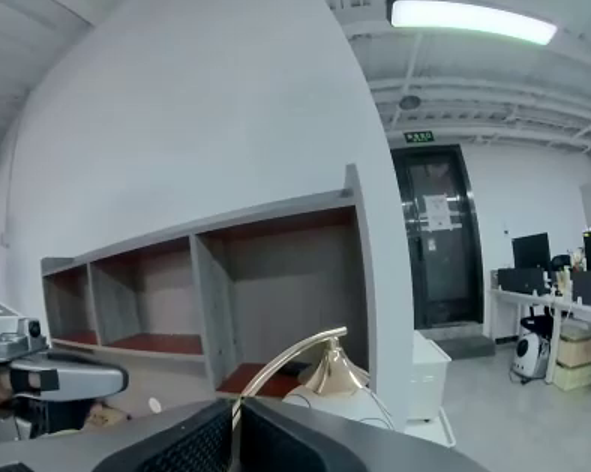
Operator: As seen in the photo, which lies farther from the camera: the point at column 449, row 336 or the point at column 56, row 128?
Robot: point at column 449, row 336
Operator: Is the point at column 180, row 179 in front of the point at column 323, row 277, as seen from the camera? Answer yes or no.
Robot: no
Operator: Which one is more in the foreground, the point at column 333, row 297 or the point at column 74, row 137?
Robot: point at column 333, row 297
